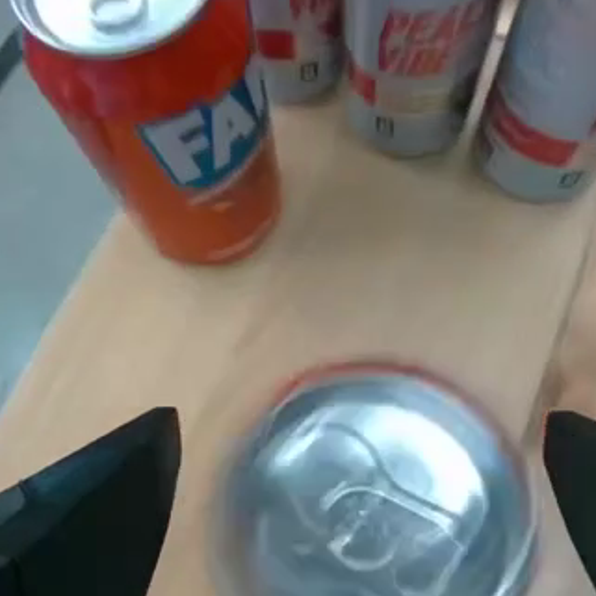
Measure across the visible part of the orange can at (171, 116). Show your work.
Real span ≈ 5.9 cm
Endpoints: (73, 135), (265, 99)
Apparent span = √((265 - 73)² + (135 - 99)²) = 195 px
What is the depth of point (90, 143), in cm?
17.7
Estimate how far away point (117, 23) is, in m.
0.147
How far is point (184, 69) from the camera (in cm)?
15.4
